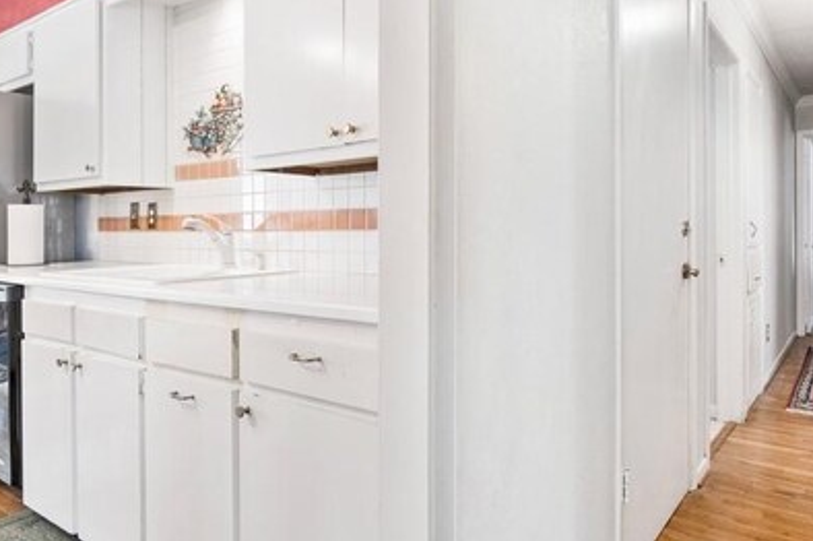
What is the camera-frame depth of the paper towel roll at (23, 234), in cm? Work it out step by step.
Edges: (25, 203), (25, 266)
Real span parallel to the image plane ≈ 30.6 cm
Span in pixels = 266 - 203 = 63 px
Focal length ≈ 620 px
Distance from the camera = focal length × real span / span in pixels = 620 × 30.6 / 63 = 301.1 cm
